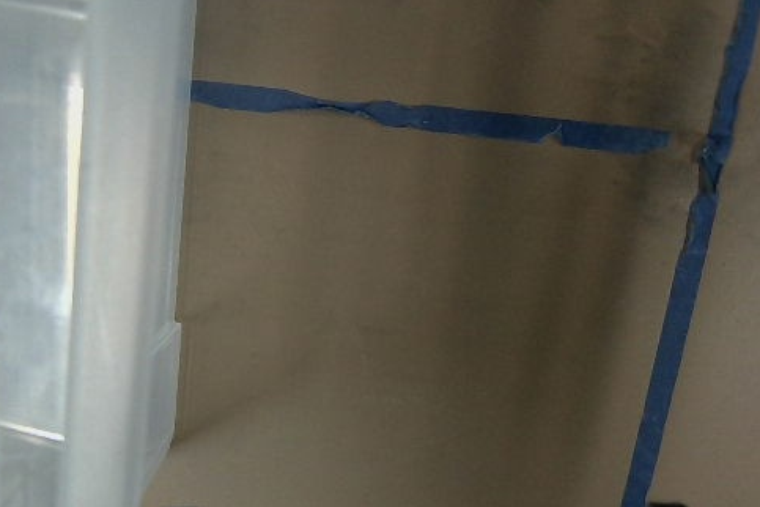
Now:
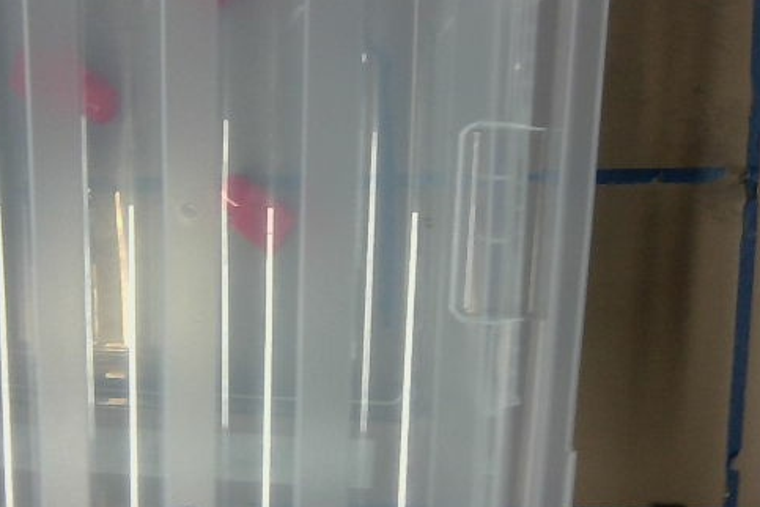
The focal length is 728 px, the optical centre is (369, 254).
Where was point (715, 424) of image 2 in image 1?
out of view
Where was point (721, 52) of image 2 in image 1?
out of view
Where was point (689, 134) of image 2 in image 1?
[617, 65]
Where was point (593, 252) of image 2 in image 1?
[434, 244]
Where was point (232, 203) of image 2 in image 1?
out of view
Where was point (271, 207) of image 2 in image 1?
out of view
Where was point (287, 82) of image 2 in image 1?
out of view
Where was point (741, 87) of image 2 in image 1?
out of view
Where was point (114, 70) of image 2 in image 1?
out of view
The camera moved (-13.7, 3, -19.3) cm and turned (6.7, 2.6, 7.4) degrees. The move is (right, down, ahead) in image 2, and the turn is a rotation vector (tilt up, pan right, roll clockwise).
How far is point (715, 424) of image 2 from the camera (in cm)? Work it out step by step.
Match in image 1: out of view, so can't triangulate
Depth ≈ 50.6 cm
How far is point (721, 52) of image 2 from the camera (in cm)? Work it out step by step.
Match in image 1: out of view, so can't triangulate
Depth ≈ 46.7 cm
